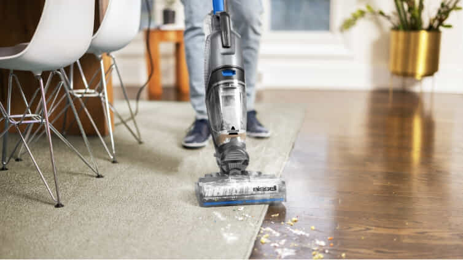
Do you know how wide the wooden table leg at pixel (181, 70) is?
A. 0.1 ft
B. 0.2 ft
B
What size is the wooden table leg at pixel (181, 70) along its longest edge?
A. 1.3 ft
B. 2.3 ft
A
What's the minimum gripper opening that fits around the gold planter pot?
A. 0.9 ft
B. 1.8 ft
A
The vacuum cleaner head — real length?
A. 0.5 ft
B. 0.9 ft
B
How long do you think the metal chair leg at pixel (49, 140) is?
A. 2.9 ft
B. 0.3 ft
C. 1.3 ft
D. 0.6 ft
C
